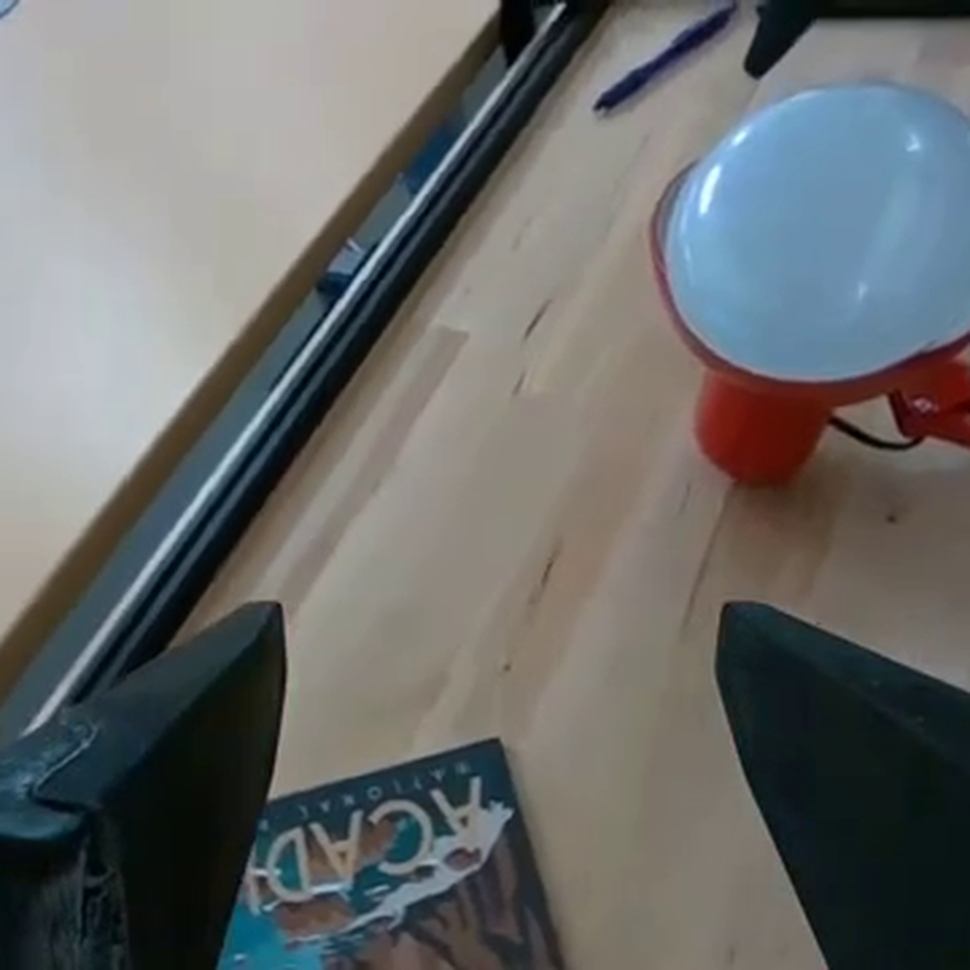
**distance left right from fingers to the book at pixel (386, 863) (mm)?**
left: 30 mm

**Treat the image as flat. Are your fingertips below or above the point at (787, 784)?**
above

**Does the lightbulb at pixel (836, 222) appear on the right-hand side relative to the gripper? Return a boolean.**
true

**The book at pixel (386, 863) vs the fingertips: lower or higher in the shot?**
lower

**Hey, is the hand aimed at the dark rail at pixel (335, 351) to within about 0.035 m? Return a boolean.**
false

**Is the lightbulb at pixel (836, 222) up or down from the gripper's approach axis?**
up

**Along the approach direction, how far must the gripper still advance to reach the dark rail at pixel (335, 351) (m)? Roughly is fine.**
0.41 m

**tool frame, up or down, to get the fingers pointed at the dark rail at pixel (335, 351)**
down

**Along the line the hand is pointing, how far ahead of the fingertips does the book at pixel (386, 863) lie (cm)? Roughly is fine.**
18 cm

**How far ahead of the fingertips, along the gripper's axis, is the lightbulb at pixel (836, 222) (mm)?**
181 mm

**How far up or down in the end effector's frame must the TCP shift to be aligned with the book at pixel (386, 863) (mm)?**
down: 204 mm

